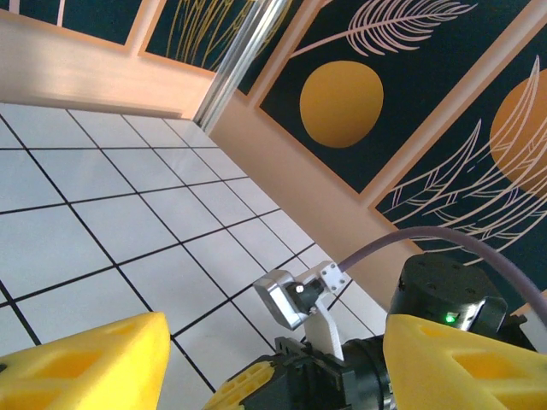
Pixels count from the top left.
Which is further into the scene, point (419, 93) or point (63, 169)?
point (419, 93)
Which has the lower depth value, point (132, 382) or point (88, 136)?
point (132, 382)
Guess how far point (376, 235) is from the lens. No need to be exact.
71 centimeters
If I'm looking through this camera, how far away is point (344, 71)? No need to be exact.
69 centimeters
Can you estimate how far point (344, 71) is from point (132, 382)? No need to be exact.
71 centimeters
